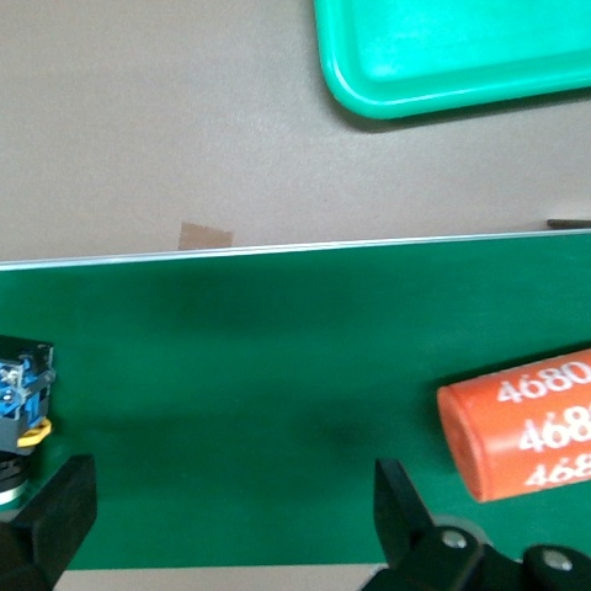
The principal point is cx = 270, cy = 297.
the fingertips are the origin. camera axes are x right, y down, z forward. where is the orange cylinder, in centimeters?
(11.8, -1.6, 0.7)

